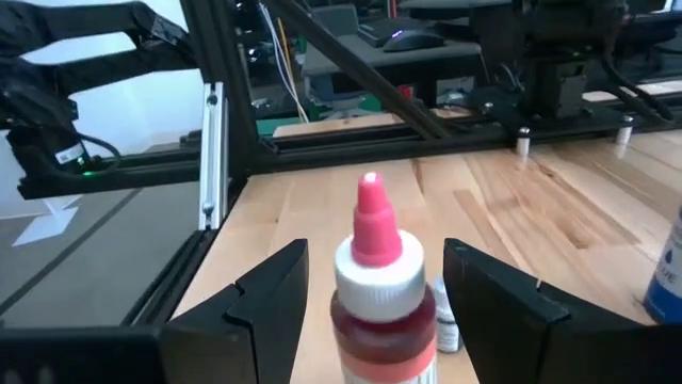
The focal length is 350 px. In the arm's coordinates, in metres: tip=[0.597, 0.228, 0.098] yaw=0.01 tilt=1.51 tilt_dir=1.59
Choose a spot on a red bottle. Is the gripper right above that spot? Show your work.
Red bottle: at (378, 294)
Where the gripper would land: below the image
Error right in the image ≈ -0.002 m
Error up in the image ≈ -0.019 m, after correcting for the viewing angle (in raw pixels, the point is above the landing spot)
Image right, in the arm's axes = (cos(yaw), sin(yaw)) = (cos(0.01), sin(0.01)) = (1.000, 0.010)
Image up, in the arm's axes = (-sin(yaw), cos(yaw)) = (-0.010, 1.000)
Move = error right × image right + error up × image up = -0.002 × (1.000, 0.010) + (-0.019) × (-0.010, 1.000) = (-0.002, -0.019) m
Target = tip + move = (0.597, 0.228) + (-0.002, -0.019) = (0.595, 0.209) m
Length of the move = √((-0.002)² + (-0.019)²) = 0.019 m
Lined up (within 0.02 m)? 0.019 < 0.02, so yes
